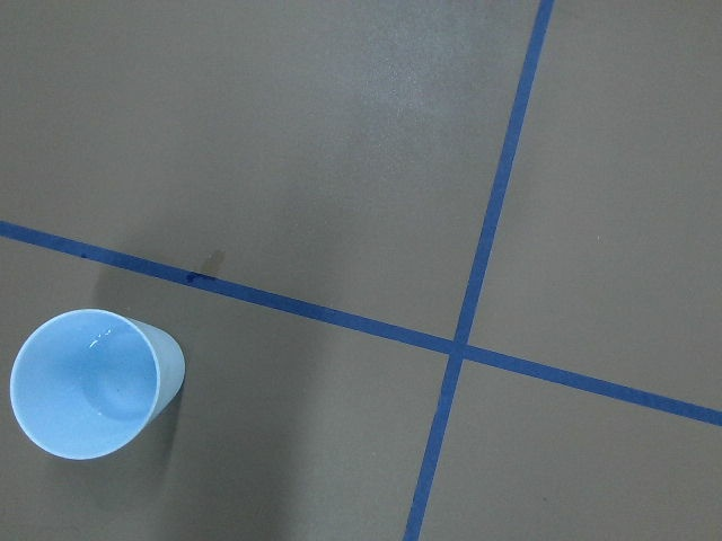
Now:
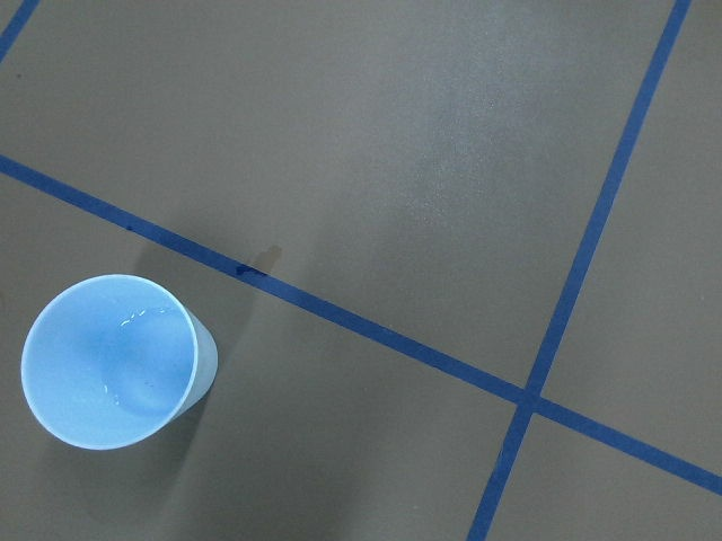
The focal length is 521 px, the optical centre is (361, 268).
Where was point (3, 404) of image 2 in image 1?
[3, 428]
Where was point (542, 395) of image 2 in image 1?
[469, 343]
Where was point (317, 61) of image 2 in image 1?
[227, 72]
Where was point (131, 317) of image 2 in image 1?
[98, 337]
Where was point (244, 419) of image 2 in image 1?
[217, 406]
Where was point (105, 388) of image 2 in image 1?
[89, 401]
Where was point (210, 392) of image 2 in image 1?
[183, 388]
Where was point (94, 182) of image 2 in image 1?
[41, 218]
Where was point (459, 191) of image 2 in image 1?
[375, 175]
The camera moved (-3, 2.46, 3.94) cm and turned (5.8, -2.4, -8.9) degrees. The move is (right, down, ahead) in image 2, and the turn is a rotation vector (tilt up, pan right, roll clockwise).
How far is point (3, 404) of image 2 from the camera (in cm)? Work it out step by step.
Match in image 1: (3, 428)
Lens distortion: small
Without the rotation = (3, 428) rotated by (-5.8, 2.4, 8.9) degrees = (0, 425)
Disparity in y = 425 - 404 = 21 px
Pixels from centre = 425 - 268 = 157 px
Depth = (focal length * move down - pixels from centre * move ahead) / disparity = (521 * 2.46 - 157 * 3.94) / 21 = (1281.66 - 618.58) / 21 = 663.08 / 21 = 31.6 cm
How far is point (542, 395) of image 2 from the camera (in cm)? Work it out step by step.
Match in image 1: (469, 343)
Lens distortion: small
Without the rotation = (469, 343) rotated by (-5.8, 2.4, 8.9) degrees = (477, 417)
Disparity in x = 477 - 542 = -65 px
Pixels from centre = 477 - 361 = 116 px
Depth = (focal length * move right - pixels from centre * move ahead) / disparity = (521 * (-3) - 116 * 3.94) / (-65) = (-1563 - 457.04) / (-65) = -2020.04 / (-65) = 31.1 cm
